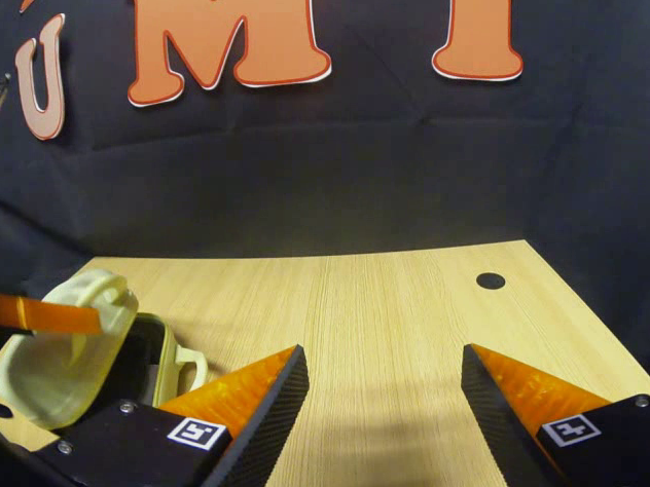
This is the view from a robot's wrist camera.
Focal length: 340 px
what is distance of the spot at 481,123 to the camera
Maybe 46.1 cm.
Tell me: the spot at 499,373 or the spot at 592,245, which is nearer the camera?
The spot at 499,373 is closest.
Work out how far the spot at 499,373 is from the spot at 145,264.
~75.4 cm
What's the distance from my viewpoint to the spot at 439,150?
I'd say 50.1 cm.
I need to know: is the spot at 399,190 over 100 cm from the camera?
No
